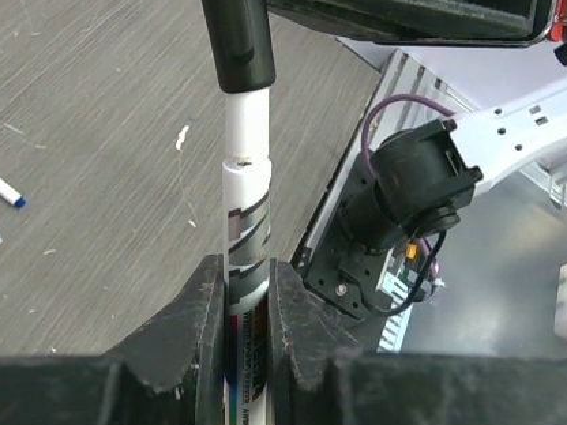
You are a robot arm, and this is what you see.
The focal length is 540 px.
Camera distance of pixel (217, 0) in centimeters? Roughly is fine. Return JSON. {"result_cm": 9}
Camera distance of pixel (138, 109) in centimeters? Roughly is fine. Return JSON. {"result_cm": 50}
Camera distance of pixel (318, 259) in centimeters? Roughly is fine. Return JSON. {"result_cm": 51}
Camera distance of pixel (492, 124) in centimeters? Roughly is fine. Return JSON. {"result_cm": 44}
